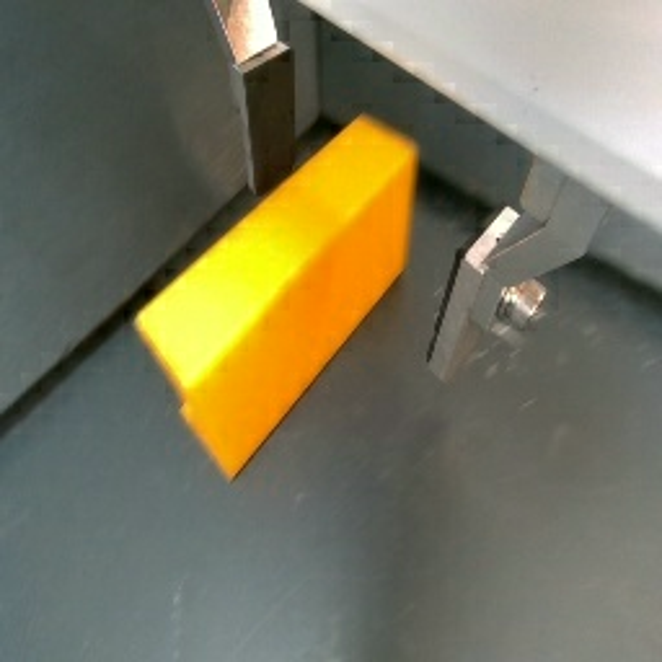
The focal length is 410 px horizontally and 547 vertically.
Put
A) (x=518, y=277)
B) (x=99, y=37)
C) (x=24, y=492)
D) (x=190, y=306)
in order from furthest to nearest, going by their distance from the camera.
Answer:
1. (x=99, y=37)
2. (x=24, y=492)
3. (x=190, y=306)
4. (x=518, y=277)

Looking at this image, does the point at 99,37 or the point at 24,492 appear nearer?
the point at 24,492

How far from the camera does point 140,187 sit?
180 millimetres

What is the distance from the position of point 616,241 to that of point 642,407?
0.166 ft

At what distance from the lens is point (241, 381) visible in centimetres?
12.2

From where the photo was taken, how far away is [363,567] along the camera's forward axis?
0.414 feet

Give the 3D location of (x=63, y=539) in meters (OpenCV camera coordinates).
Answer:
(-0.088, 0.052, 0.136)

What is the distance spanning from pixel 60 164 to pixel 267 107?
97 mm

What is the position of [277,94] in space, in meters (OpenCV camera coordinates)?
(-0.014, -0.056, 0.126)

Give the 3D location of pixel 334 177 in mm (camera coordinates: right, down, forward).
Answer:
(4, -41, 141)

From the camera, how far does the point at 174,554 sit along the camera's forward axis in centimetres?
13.2

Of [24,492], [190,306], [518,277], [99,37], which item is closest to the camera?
[518,277]

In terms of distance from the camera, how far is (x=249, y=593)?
125 millimetres

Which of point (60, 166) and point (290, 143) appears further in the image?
point (60, 166)

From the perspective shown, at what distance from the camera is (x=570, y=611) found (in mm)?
117

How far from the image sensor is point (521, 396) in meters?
0.150

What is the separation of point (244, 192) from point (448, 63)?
154mm

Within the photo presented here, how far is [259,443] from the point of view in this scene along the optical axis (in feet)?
0.479

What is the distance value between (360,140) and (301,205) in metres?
0.034

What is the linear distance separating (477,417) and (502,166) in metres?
0.091

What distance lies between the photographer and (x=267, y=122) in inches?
5.07

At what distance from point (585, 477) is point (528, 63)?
114 mm

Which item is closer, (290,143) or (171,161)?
(290,143)
